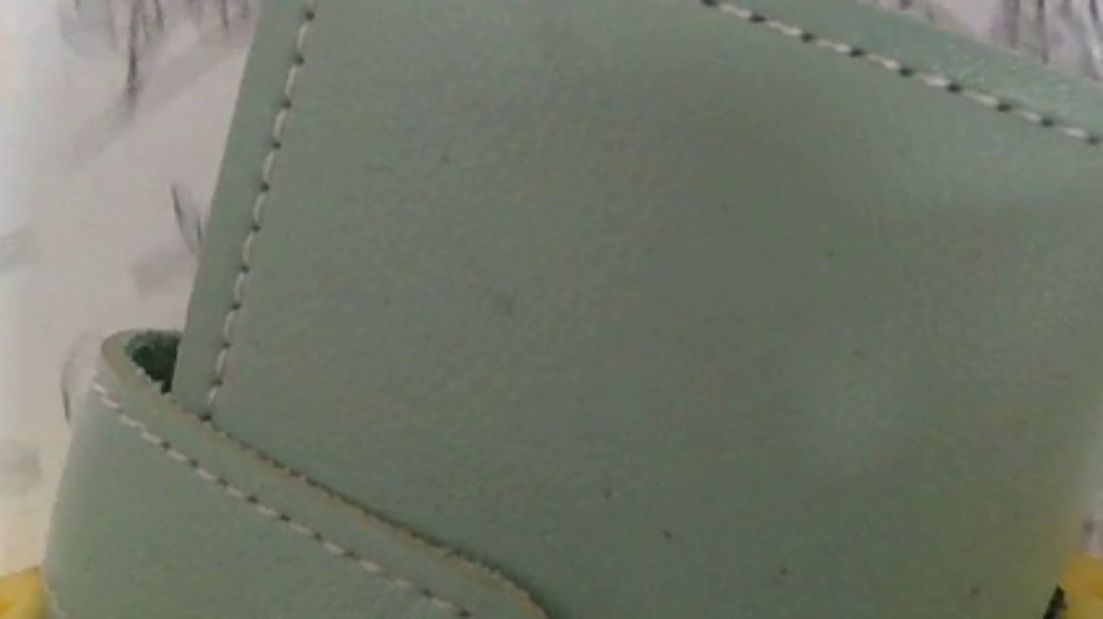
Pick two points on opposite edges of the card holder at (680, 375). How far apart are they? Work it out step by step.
Real span ≈ 6.2 cm
Opposite edges: (201, 263), (1046, 610)
Span in pixels = √((1046 - 201)² + (610 - 263)²) = 913 px
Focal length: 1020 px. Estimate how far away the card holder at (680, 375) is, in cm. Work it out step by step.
Distance = focal length × real span / span in pixels = 1020 × 6.2 / 913 = 6.9 cm
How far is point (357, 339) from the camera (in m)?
0.07
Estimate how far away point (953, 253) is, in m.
0.06
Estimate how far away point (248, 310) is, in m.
0.07
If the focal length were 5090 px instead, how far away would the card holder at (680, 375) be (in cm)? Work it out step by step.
Distance = focal length × real span / span in pixels = 5090 × 6.2 / 913 = 34.6 cm
